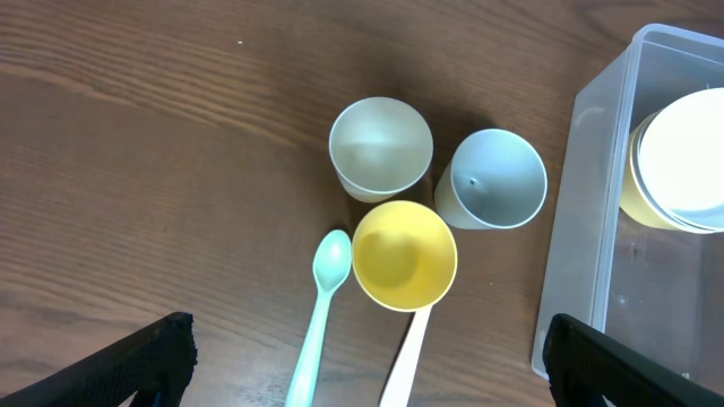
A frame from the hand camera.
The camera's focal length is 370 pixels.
What lateral direction should the gripper take to retreat from the spoon at pixel (333, 258)?
Answer: right
If the yellow cup at pixel (403, 241) stays put, does the gripper need to shift left to align with it? (Y/N)
Answer: N.
Would the gripper fingertips undershoot the spoon at pixel (333, 258) given a forward move of 20 inches? (Y/N)
Answer: N.
